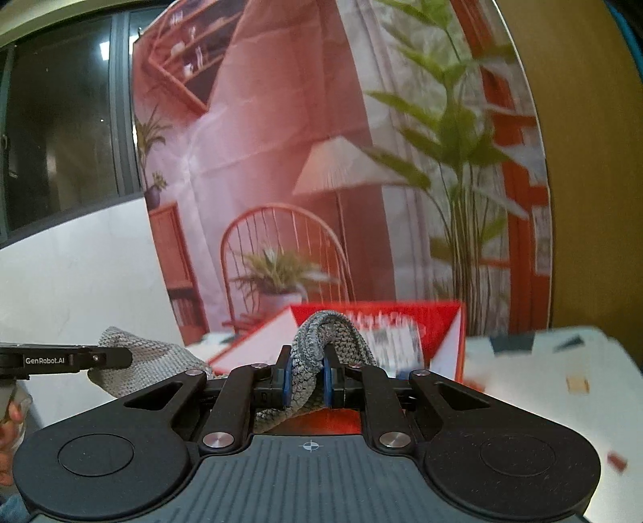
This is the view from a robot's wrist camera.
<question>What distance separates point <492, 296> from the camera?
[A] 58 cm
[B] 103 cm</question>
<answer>[A] 58 cm</answer>
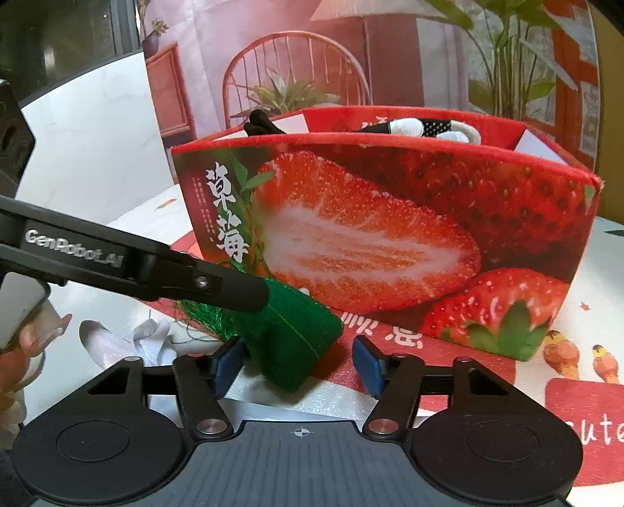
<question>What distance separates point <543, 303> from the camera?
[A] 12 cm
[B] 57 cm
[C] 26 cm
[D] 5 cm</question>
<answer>[A] 12 cm</answer>
